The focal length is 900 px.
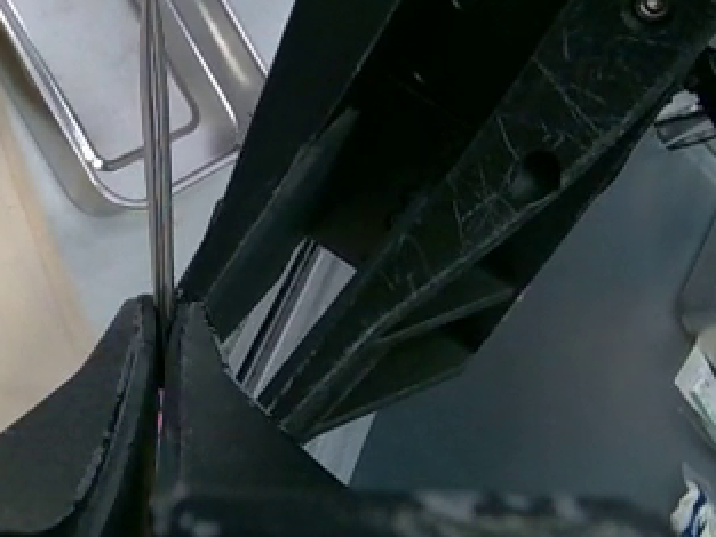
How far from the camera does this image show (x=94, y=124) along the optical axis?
530 mm

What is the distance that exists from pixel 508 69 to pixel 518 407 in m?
0.561

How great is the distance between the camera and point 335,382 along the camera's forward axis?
171mm

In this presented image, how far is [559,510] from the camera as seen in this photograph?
35 mm

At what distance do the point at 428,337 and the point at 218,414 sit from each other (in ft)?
0.372

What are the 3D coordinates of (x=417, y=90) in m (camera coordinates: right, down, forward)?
(0.012, -0.037, 0.191)

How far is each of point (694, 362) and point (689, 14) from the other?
787mm

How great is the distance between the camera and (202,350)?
11.6 centimetres

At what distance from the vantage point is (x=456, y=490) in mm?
654

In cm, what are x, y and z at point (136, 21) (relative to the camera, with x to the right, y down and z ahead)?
(-14.5, -16.2, 56.8)

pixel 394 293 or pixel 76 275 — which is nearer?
pixel 394 293

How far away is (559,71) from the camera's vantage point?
0.162 meters

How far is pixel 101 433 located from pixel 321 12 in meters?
0.105

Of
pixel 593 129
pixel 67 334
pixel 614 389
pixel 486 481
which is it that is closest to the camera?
pixel 593 129

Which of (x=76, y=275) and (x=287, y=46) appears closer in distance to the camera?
(x=287, y=46)

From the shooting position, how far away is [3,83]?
49.0 centimetres

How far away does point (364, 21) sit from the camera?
16.7cm

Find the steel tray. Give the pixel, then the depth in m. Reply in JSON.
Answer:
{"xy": [76, 1], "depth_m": 0.542}
